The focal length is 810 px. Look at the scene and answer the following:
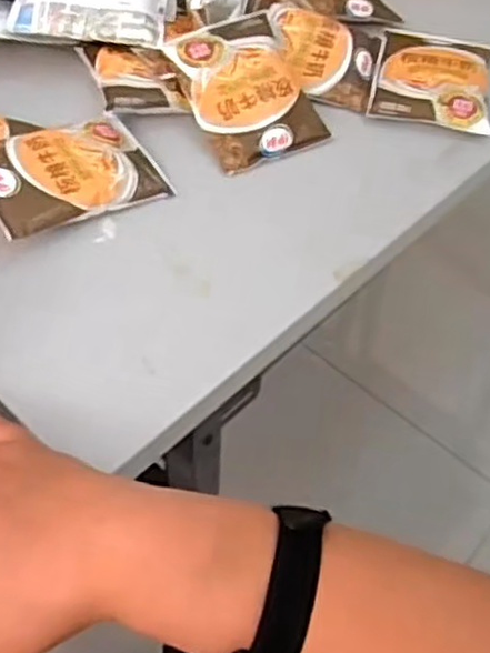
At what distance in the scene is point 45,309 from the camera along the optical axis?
52.7 centimetres

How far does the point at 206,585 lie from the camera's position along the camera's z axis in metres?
0.359

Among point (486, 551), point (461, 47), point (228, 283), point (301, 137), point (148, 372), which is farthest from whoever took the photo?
point (486, 551)

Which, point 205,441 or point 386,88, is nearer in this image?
point 205,441

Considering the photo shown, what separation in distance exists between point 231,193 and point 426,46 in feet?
0.825

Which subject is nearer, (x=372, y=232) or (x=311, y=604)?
(x=311, y=604)

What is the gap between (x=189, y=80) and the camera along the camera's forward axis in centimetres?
62.8

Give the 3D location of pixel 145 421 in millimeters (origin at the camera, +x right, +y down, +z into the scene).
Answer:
(-59, 55, 479)

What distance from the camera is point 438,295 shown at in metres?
1.820

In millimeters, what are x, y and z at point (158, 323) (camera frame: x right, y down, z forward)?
(-57, -2, 527)

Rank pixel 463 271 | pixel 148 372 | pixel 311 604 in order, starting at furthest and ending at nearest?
pixel 463 271 > pixel 148 372 > pixel 311 604

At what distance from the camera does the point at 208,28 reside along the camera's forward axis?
2.157 feet

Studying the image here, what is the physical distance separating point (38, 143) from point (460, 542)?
1072 mm

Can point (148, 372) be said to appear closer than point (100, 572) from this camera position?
No

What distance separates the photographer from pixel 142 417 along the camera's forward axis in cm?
48.0

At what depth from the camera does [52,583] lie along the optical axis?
1.213 ft

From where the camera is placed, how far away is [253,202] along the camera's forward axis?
606 mm

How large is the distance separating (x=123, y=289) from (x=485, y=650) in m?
0.312

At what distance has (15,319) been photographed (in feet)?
1.705

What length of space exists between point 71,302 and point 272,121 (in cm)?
22.4

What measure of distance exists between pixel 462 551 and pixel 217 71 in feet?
3.362

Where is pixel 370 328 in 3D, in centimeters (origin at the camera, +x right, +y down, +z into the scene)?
(30.5, 0.2, 198.9)

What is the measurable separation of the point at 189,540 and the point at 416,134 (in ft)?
1.396
